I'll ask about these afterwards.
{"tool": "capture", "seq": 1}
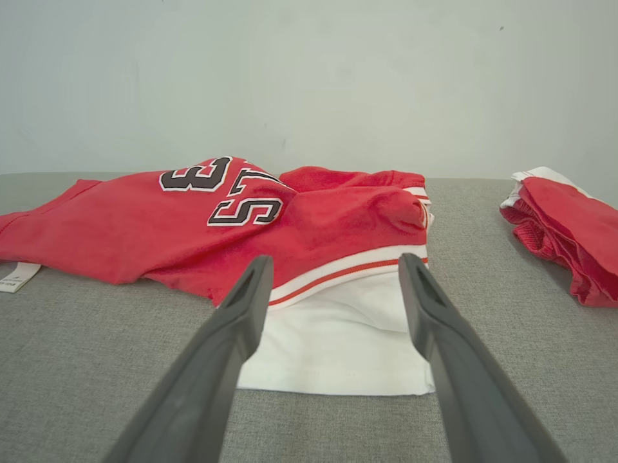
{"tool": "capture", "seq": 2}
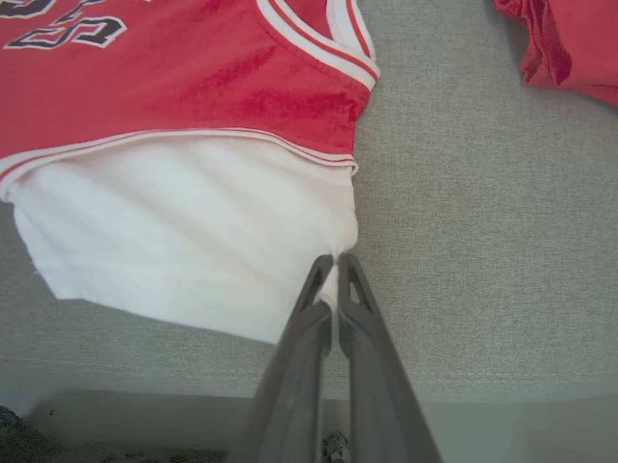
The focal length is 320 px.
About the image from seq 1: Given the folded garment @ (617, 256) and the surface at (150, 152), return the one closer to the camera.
folded garment @ (617, 256)
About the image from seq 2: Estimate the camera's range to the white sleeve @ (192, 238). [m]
0.160
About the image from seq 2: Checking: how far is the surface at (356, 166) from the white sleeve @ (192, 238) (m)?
0.099
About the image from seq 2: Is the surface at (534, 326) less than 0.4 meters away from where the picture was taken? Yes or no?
Yes
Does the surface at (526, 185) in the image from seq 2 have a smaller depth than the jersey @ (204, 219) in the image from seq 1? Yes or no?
Yes
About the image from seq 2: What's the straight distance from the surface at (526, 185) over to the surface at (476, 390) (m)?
0.139
